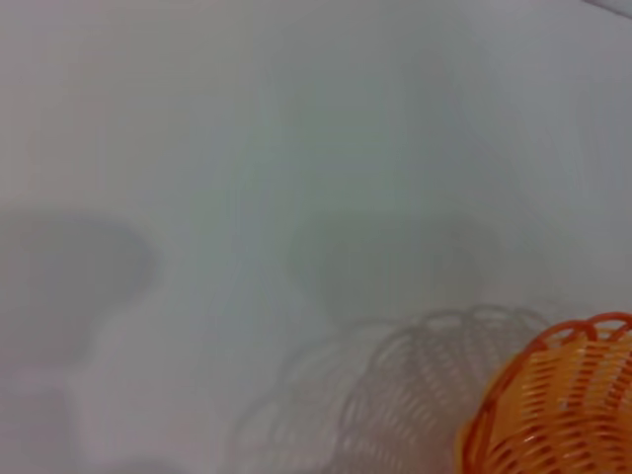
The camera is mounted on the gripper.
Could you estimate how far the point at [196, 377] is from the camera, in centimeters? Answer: 21.2 centimeters.
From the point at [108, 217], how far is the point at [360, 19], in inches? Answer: 6.6 inches.
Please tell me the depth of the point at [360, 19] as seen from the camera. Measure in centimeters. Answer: 30.4 centimeters.
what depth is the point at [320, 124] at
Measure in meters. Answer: 0.271 meters.
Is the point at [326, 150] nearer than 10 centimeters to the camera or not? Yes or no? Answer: No.
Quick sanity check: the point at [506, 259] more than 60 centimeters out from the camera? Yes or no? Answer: No.
